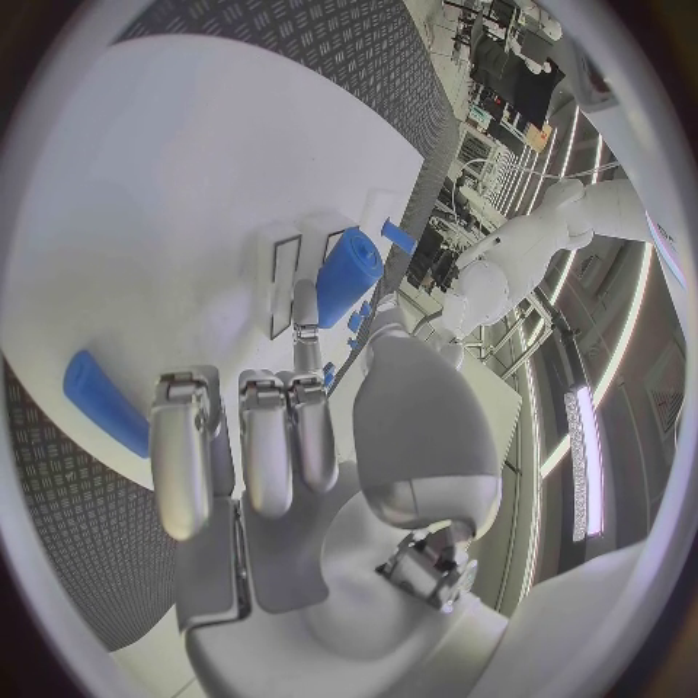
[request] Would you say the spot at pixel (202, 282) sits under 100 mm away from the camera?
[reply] Yes.
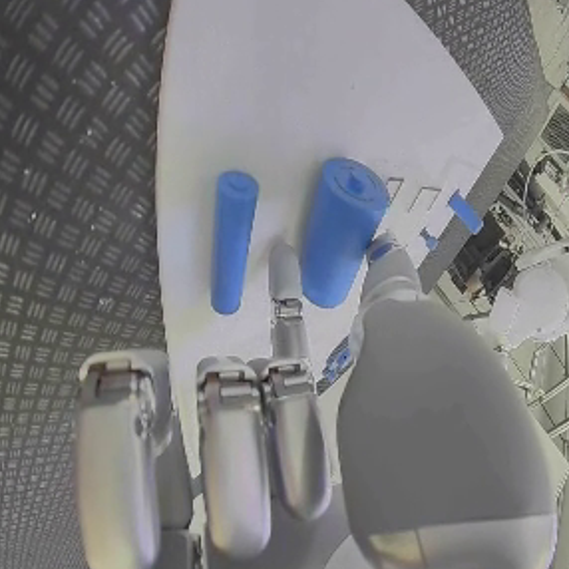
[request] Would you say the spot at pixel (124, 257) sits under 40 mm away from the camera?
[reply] No.
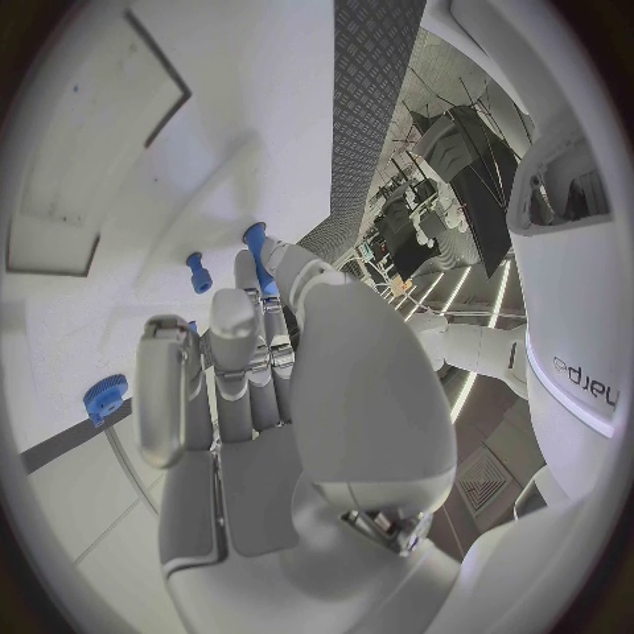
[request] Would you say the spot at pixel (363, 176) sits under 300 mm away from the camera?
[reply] Yes.
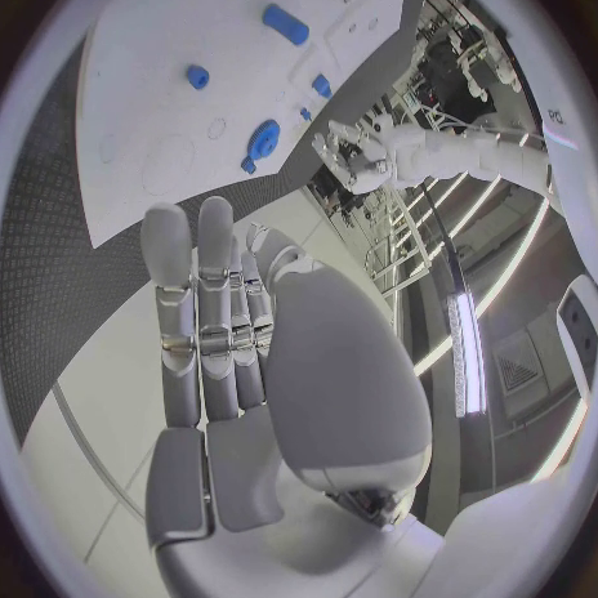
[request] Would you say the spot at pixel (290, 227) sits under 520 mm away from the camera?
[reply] No.
